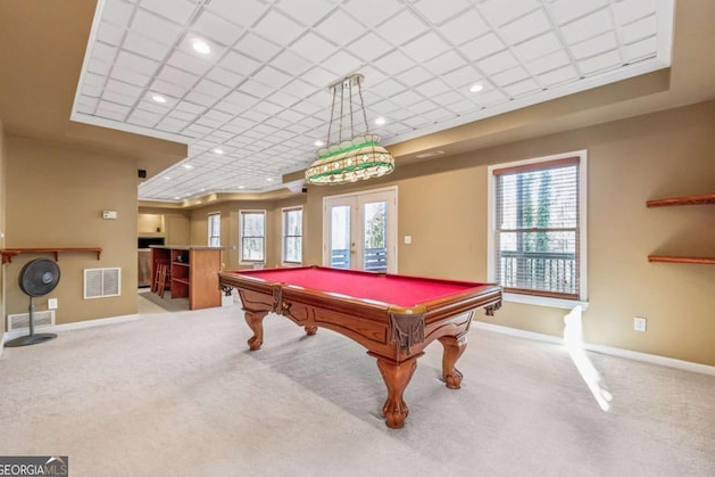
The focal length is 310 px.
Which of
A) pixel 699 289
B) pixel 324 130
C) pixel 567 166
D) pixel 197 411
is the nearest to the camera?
pixel 197 411

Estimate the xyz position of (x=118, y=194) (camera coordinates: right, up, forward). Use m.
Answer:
(-3.48, 0.65, 4.54)

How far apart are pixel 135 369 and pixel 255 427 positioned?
5.32 feet

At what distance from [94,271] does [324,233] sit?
3751mm

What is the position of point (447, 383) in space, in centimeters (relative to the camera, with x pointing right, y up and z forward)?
(73, -117, 251)

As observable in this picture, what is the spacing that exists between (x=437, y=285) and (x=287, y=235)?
708 cm

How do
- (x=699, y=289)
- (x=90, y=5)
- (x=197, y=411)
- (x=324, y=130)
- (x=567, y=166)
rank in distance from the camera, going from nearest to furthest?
(x=90, y=5) → (x=197, y=411) → (x=699, y=289) → (x=567, y=166) → (x=324, y=130)

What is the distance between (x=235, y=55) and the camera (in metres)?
2.54

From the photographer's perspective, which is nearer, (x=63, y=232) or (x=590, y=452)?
(x=590, y=452)

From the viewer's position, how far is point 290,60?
2632 millimetres

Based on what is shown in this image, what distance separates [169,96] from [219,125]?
0.84 m

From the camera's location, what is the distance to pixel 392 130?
169 inches

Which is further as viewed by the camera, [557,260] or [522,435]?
[557,260]

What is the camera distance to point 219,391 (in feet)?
7.95

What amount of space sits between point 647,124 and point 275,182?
6.96m

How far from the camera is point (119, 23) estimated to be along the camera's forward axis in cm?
214

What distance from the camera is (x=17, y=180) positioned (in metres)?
3.81

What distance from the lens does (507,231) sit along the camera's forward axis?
13.1 ft

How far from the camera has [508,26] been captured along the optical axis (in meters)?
2.21

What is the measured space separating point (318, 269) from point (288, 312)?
1547 mm

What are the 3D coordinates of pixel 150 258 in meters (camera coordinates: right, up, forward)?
(-5.01, -0.49, 7.56)

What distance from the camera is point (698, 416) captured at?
82.4 inches
